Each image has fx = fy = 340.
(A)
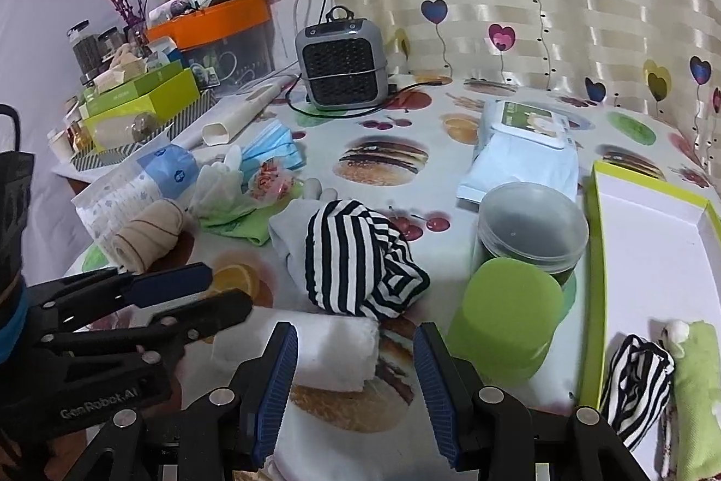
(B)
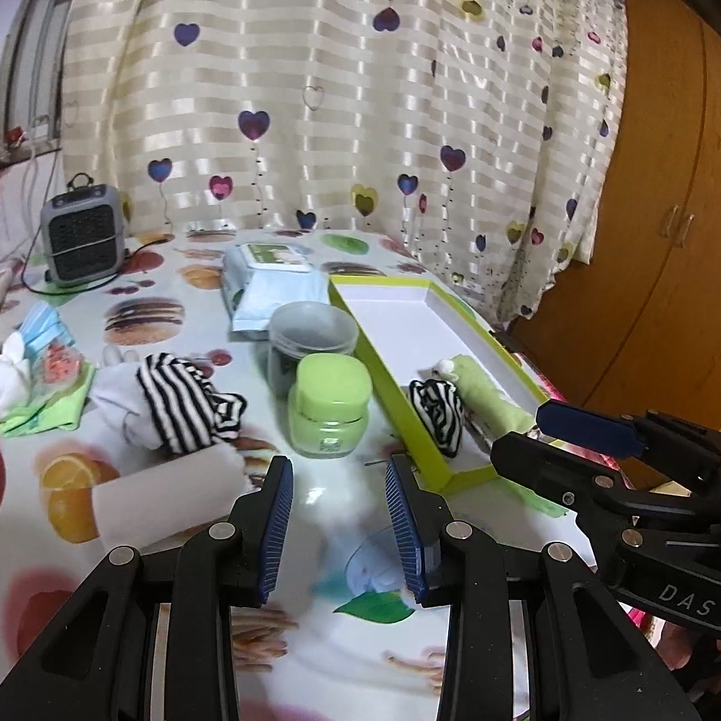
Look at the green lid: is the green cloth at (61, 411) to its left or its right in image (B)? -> Left
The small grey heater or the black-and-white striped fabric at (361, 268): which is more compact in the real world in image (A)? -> The black-and-white striped fabric
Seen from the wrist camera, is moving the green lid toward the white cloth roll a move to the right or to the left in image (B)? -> Left
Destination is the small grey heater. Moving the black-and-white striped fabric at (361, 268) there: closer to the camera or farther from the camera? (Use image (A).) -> Farther
